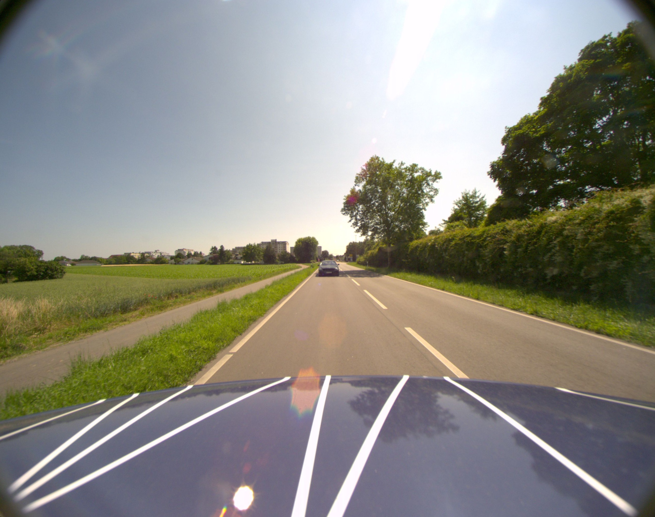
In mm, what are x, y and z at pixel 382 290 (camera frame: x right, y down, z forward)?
(2710, 1496, 11520)

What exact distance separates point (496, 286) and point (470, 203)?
1728cm

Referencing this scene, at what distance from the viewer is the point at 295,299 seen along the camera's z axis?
9.68 meters

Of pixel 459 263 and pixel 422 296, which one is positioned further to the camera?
pixel 459 263

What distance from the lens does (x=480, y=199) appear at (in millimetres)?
23560

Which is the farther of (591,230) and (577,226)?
(577,226)

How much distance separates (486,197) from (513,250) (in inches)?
694

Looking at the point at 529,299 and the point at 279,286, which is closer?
the point at 529,299

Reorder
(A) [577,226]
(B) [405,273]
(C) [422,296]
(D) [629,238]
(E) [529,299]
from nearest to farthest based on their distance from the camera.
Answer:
1. (D) [629,238]
2. (A) [577,226]
3. (E) [529,299]
4. (C) [422,296]
5. (B) [405,273]

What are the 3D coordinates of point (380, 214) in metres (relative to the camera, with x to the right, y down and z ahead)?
(7.18, -6.46, 31.64)

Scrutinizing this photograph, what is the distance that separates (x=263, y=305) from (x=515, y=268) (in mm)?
9868

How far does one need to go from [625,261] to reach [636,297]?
918 mm

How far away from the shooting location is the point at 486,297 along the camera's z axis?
839 cm

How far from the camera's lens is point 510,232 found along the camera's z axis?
9.56m

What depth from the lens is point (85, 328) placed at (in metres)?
7.95

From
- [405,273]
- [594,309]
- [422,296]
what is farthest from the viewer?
[405,273]

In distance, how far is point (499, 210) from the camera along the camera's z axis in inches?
468

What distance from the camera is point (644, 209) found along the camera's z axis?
5.50 meters

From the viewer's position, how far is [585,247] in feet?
21.5

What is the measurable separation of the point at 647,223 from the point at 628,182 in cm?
721

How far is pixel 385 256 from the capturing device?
3525 centimetres

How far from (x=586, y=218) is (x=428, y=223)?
1939 centimetres

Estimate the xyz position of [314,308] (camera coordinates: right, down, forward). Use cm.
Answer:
(-46, 161, 776)
